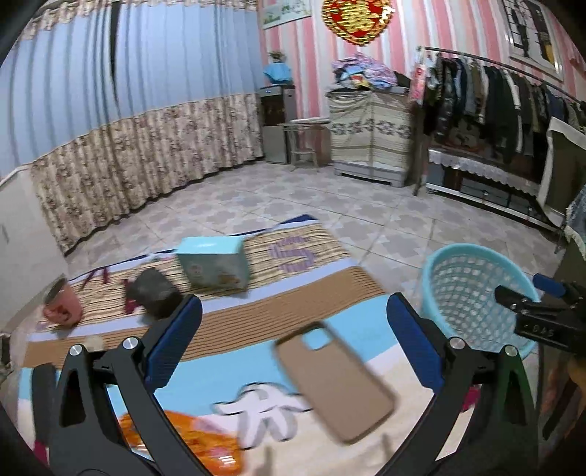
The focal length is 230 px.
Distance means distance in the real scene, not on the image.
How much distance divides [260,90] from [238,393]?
3.025 meters

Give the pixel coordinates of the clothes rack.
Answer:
(494, 99)

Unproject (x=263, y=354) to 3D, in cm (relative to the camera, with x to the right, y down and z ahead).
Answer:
(-3.4, 14.4, 23.8)

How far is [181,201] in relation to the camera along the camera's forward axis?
2.005m

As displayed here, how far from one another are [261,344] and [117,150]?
224.1 cm

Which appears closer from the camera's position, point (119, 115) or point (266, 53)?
point (119, 115)

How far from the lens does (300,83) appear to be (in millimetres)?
2398

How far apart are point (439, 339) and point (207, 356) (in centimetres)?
26.0

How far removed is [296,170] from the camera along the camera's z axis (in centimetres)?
249.9

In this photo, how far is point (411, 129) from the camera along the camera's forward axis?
1644mm

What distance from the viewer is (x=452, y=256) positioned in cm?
34.1

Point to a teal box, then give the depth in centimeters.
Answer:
[214, 266], 31.8 centimeters

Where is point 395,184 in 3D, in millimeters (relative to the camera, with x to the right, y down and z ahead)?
(944, -446, 1917)

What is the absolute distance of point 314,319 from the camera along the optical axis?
0.277 m

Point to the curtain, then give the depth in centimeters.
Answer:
(128, 154), 166.2 centimeters

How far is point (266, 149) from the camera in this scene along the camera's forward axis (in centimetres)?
286.9

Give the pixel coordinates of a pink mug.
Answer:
(62, 304)

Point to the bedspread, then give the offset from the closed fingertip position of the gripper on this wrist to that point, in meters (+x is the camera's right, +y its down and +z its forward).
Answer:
[256, 315], offset (-0.049, 0.077, 0.161)

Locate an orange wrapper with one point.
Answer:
(198,439)

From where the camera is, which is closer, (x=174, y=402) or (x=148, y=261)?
(x=174, y=402)

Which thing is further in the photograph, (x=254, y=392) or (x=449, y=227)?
(x=449, y=227)

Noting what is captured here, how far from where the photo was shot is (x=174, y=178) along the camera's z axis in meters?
2.211

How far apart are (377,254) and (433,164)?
119.5cm
